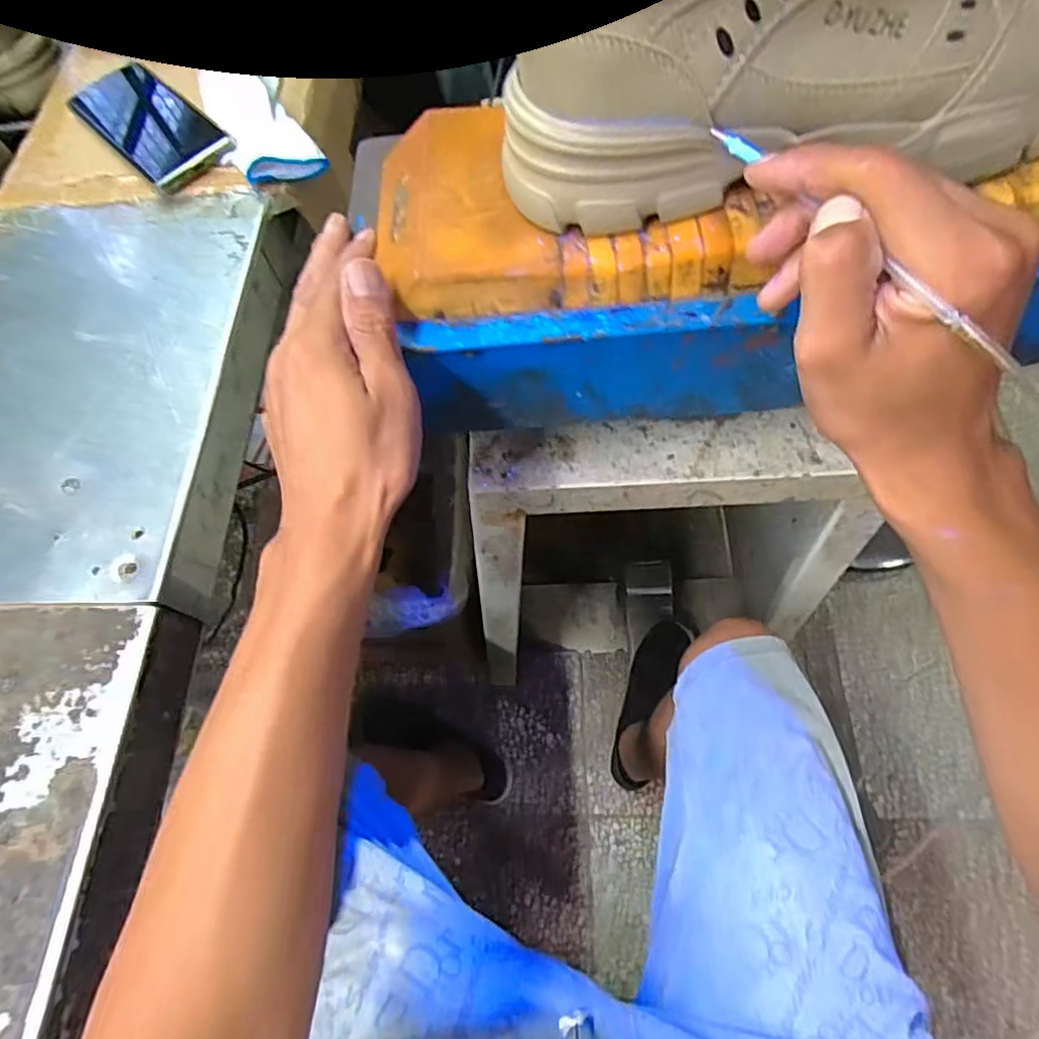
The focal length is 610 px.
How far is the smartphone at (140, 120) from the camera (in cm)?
50.0
